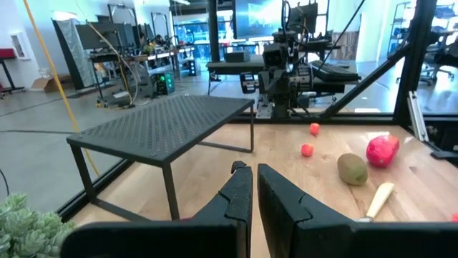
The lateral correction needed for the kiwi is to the right.
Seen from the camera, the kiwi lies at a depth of 439 mm.
